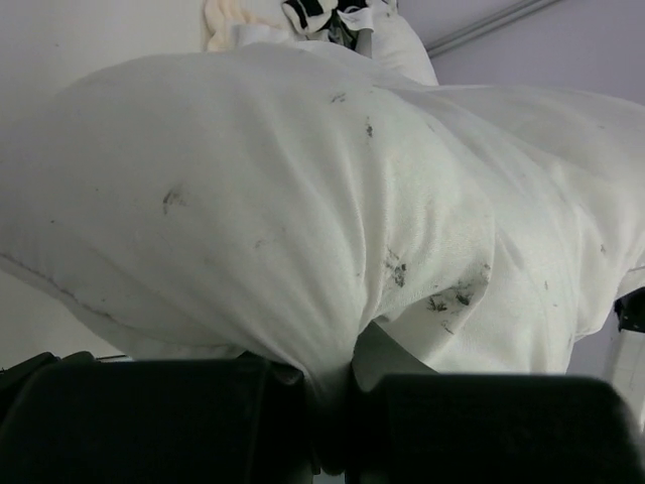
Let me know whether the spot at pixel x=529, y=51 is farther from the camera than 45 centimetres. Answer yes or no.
yes

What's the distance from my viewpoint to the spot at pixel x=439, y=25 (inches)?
40.1 inches

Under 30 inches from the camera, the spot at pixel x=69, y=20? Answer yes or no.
yes

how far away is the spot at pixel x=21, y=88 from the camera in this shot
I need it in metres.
0.350 metres

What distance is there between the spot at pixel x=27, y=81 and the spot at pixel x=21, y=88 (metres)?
0.010 metres

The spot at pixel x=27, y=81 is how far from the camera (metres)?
0.355 metres

